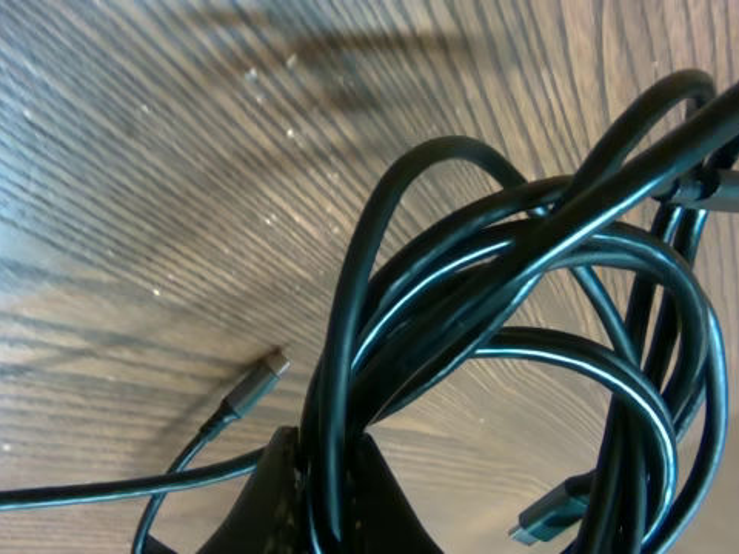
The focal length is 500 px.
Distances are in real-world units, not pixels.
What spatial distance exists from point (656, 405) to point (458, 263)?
0.184 ft

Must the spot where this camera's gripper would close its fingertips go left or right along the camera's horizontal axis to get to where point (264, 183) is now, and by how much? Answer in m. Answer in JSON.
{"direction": "left", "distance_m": 0.023}

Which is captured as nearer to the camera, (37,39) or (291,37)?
(37,39)

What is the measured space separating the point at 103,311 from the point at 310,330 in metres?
0.08

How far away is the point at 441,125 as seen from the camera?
159 mm

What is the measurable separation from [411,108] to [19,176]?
10.6 cm

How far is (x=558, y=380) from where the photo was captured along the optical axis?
0.36 metres

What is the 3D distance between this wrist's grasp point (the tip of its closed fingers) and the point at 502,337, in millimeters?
41

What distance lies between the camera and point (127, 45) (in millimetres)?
105

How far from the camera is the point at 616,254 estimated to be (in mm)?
97

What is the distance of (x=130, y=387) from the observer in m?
0.17

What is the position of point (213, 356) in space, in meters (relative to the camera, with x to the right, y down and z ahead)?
(-0.059, 0.030, 0.183)

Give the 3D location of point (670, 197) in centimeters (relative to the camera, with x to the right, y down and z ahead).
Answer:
(5.7, -1.5, 9.9)

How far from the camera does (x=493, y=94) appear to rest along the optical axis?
0.16m

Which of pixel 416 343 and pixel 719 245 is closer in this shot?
pixel 416 343

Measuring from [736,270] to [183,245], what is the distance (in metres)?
0.38

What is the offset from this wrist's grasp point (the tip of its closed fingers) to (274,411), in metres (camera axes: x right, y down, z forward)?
(-0.035, 0.028, 0.131)

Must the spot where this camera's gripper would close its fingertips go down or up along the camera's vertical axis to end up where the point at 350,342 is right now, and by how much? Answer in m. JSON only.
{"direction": "up", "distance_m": 0.023}

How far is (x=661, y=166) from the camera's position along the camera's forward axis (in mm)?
79

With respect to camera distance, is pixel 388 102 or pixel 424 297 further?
pixel 388 102

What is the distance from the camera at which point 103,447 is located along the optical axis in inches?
7.44

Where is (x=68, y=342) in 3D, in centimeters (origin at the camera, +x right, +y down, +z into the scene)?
(-9.4, 2.0, 14.9)

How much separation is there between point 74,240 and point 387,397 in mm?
95

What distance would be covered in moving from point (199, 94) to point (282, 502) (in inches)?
3.80

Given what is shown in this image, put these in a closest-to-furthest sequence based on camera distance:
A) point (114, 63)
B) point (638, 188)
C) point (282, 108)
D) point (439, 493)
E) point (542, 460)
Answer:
1. point (638, 188)
2. point (114, 63)
3. point (282, 108)
4. point (439, 493)
5. point (542, 460)

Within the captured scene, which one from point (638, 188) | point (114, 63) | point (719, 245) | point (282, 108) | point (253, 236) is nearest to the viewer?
point (638, 188)

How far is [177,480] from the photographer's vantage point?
191mm
